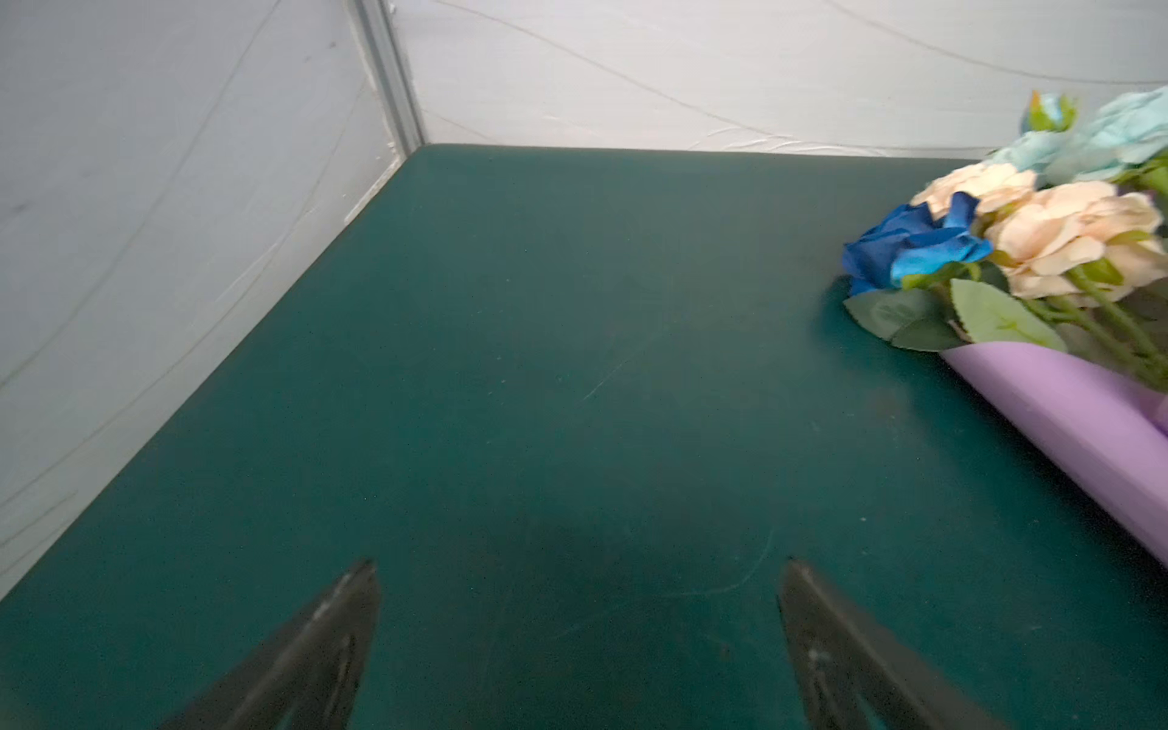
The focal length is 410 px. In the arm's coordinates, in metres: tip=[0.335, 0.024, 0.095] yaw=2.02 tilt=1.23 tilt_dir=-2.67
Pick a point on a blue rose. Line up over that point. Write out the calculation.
Blue rose: at (910, 244)
Going straight down, the gripper lands at: (588, 669)
Offset right in the image ≈ 0.193 m
Offset up in the image ≈ 0.177 m
Image right, in the arm's axes = (cos(yaw), sin(yaw)) = (cos(2.02), sin(2.02)) = (-0.434, 0.901)
Image up, in the arm's axes = (-sin(yaw), cos(yaw)) = (-0.901, -0.434)
Move = offset right * image right + offset up * image up = 0.193 * (-0.434, 0.901) + 0.177 * (-0.901, -0.434) = (-0.243, 0.097) m
Goal = tip + move = (0.335, 0.024) + (-0.243, 0.097) = (0.092, 0.121) m
Length of the move = sqrt((-0.243)^2 + 0.097^2) = 0.262 m
Lined up to begin with (within 0.02 m)? 0.262 >= 0.02, so no
